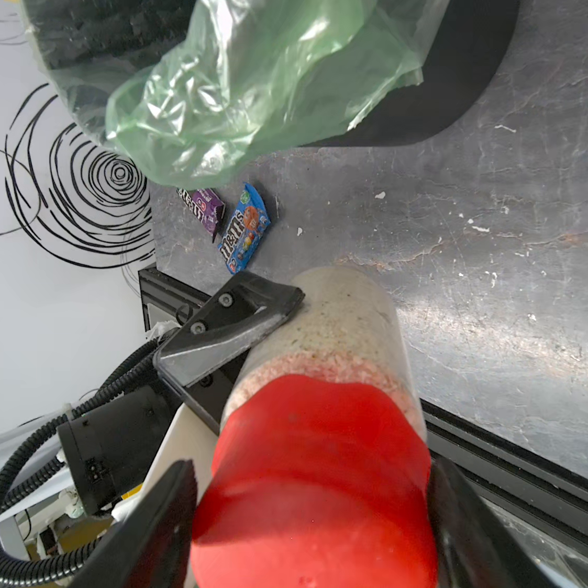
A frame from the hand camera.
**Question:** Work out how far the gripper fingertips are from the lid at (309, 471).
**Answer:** 19 millimetres

